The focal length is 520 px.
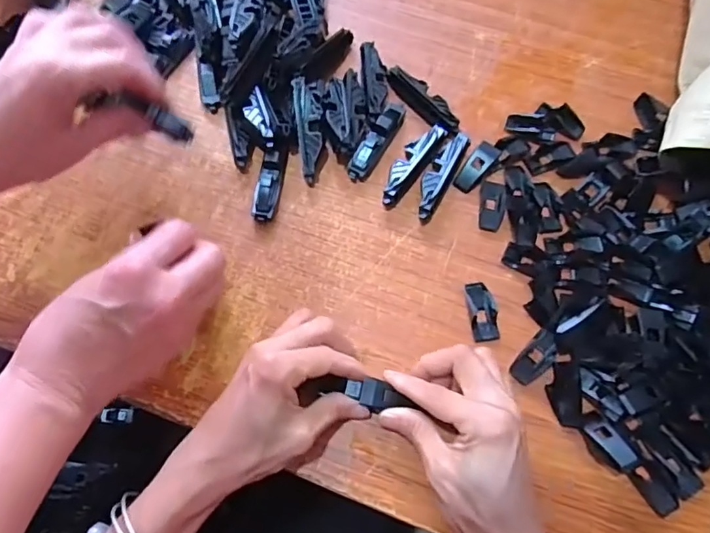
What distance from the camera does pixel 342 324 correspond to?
38.1 cm

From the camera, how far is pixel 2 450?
0.838ft

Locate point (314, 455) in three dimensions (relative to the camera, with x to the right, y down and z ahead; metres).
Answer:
(-0.027, 0.122, 0.346)

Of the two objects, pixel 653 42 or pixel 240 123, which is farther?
pixel 653 42

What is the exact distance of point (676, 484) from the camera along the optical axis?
349 millimetres

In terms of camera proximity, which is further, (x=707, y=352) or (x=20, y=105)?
(x=707, y=352)

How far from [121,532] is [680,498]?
1.108 feet

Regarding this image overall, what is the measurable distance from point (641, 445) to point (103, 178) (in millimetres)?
434

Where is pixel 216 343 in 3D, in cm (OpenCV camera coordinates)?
(-9.9, 5.4, 36.9)

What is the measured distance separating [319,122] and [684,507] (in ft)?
1.176

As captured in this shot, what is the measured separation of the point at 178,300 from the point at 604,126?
365 millimetres

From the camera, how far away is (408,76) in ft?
1.431

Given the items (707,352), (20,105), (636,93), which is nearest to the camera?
(20,105)

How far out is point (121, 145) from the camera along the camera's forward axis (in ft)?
1.371

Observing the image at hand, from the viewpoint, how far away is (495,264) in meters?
0.401

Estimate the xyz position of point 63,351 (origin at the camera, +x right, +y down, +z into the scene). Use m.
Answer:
(-0.163, 0.047, 0.287)

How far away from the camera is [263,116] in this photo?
1.321ft

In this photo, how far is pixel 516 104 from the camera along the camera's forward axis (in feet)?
1.472

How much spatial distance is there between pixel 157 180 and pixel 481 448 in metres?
0.304

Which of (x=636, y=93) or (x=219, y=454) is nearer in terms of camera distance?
(x=219, y=454)

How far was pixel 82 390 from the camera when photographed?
0.940 feet

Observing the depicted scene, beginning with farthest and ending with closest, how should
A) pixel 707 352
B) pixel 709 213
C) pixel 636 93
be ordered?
pixel 636 93
pixel 709 213
pixel 707 352

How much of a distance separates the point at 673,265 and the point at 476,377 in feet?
0.596
